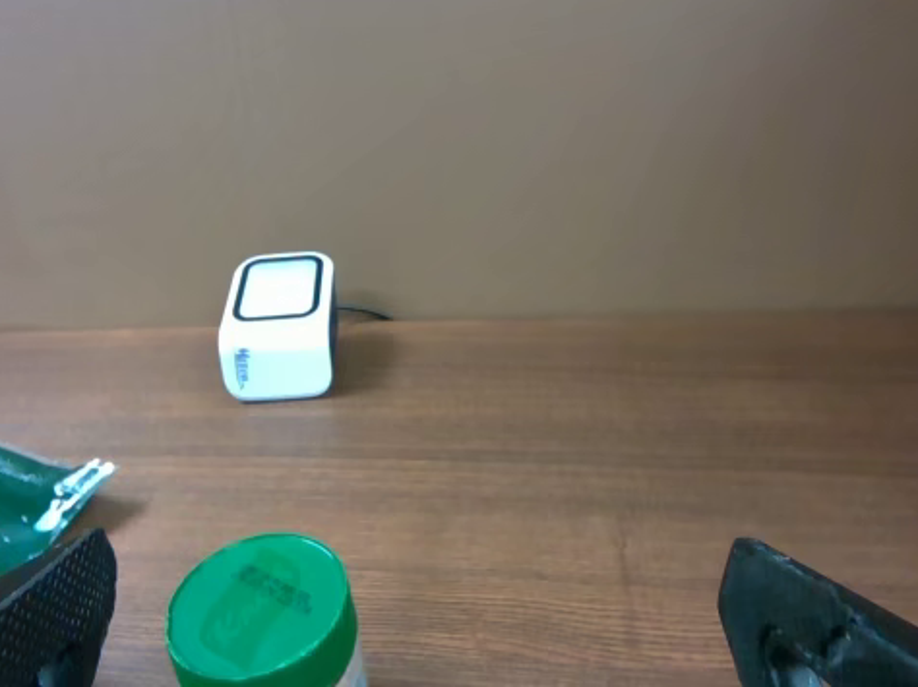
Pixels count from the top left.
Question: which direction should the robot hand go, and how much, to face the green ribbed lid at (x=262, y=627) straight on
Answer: 5.3 cm left / 10.7 cm down

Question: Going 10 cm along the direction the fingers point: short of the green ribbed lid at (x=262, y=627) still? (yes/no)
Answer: No

